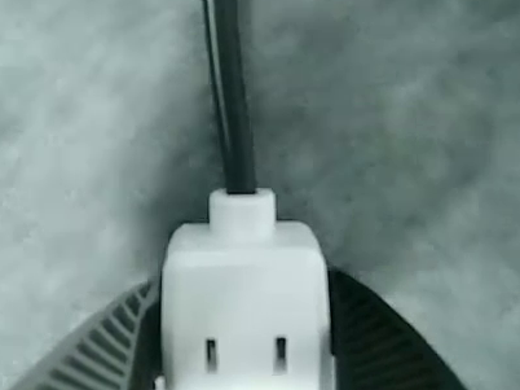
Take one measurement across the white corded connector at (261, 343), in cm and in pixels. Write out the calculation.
Actual span ≈ 2.9 cm
Edges: (162, 345), (329, 342)
Span in pixels = √((329 − 162)² + (345 − 342)²) = 167 px
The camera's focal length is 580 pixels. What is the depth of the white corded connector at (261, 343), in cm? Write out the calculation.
Distance = focal length × actual span / span in pixels = 580 × 2.9 / 167 = 10.1 cm
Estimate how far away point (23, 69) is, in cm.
10.3
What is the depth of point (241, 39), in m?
0.102
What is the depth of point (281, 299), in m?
0.098
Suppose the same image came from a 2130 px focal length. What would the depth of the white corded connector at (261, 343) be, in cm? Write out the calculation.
Distance = focal length × actual span / span in pixels = 2130 × 2.9 / 167 = 37.0 cm
